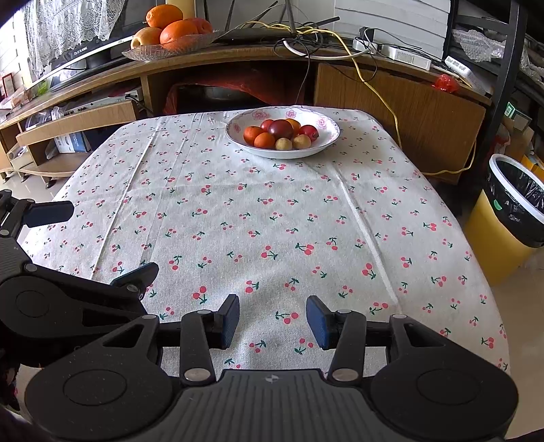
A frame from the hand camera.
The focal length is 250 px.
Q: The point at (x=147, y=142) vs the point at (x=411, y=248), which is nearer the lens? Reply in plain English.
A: In the comparison between the point at (x=147, y=142) and the point at (x=411, y=248), the closer to the camera is the point at (x=411, y=248).
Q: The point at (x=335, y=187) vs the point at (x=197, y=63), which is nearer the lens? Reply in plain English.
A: In the comparison between the point at (x=335, y=187) and the point at (x=197, y=63), the closer to the camera is the point at (x=335, y=187).
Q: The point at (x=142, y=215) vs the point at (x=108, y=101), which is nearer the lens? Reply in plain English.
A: In the comparison between the point at (x=142, y=215) and the point at (x=108, y=101), the closer to the camera is the point at (x=142, y=215).
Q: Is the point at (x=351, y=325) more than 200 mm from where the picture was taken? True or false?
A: false
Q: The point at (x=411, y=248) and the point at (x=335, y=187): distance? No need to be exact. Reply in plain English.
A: The distance separating the point at (x=411, y=248) and the point at (x=335, y=187) is roughly 125 mm.
